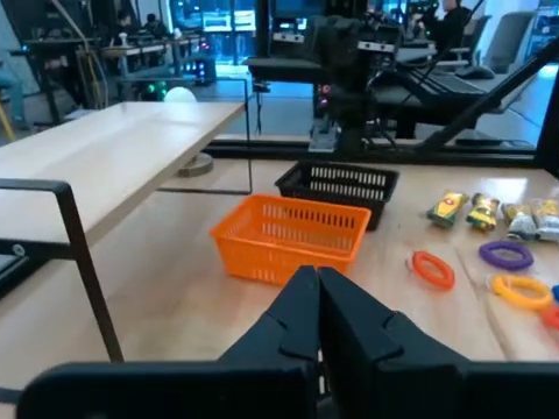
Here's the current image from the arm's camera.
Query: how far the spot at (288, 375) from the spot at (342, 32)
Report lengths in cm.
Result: Approx. 53.5 centimetres.
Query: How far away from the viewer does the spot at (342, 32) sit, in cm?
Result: Approx. 50.0 centimetres.
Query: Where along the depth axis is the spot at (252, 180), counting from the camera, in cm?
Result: Approx. 68.5 centimetres.
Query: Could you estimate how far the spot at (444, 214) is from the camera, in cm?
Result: Approx. 51.2 centimetres.
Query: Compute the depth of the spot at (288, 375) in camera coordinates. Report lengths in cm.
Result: Approx. 3.5 centimetres.
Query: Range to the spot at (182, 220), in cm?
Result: Approx. 55.6 centimetres.
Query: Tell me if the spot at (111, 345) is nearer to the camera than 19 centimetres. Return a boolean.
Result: False
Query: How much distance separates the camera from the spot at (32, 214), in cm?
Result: Approx. 24.3 centimetres.
